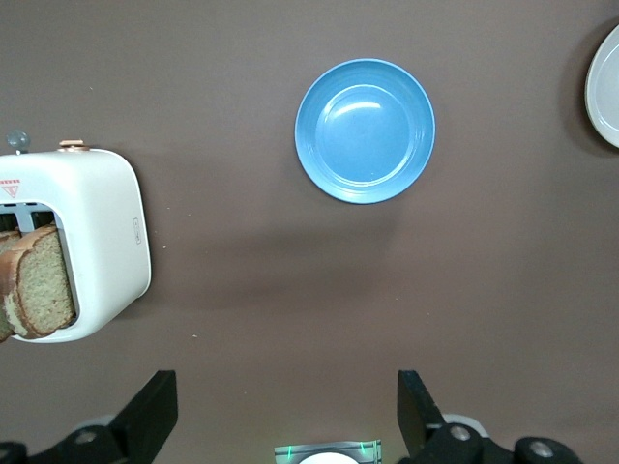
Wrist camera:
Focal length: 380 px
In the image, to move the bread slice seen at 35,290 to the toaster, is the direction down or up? up
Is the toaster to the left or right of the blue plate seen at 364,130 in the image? left
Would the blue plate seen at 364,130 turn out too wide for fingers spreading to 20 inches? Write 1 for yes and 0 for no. 0
